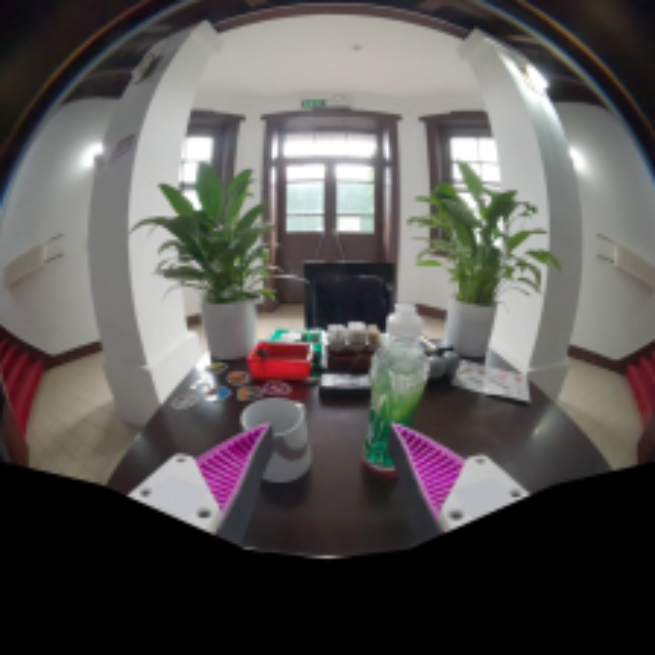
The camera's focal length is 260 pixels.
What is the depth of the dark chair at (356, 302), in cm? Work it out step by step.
Actual size ~ 33.3 cm
Edge pixels: (314, 302), (390, 302)
Size in the image = 390 - 314 = 76 px
Depth = focal length * actual size / size in the image = 260 * 33.3 / 76 = 113.9 cm
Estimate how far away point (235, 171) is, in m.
2.77
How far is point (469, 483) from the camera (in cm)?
7.1
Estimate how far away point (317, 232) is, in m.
3.28
